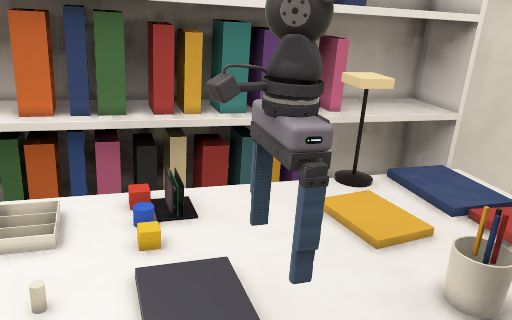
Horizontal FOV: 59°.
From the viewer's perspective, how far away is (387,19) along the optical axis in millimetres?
1997

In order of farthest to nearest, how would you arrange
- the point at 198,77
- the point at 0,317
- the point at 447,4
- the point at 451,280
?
the point at 447,4 → the point at 198,77 → the point at 451,280 → the point at 0,317

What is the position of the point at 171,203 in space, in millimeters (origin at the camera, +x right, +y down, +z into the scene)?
(-202, 104, 1080)

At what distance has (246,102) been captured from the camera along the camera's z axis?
1651 mm

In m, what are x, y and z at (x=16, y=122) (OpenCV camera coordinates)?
(-0.721, -0.113, 1.361)

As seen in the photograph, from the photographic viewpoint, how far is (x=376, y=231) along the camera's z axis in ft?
3.454

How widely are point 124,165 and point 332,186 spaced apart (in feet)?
2.934

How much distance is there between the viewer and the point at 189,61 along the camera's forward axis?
153.3 cm

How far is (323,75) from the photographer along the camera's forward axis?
5.936 ft

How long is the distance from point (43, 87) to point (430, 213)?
47.63 inches

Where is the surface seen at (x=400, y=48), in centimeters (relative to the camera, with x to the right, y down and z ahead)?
(66.1, -51.0, 206.8)

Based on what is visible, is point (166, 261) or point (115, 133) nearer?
point (166, 261)

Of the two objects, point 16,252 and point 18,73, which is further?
point 18,73

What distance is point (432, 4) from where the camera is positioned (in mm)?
2025

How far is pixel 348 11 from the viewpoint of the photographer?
1.593m

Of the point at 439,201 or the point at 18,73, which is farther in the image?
the point at 18,73

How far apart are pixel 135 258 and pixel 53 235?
0.174m

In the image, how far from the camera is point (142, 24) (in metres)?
1.670

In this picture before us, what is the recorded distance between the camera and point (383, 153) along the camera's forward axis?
223.9cm

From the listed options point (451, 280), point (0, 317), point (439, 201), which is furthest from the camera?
point (439, 201)

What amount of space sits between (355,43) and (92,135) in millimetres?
1171

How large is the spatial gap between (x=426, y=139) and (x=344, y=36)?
620 millimetres

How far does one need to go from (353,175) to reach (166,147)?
70.1 centimetres
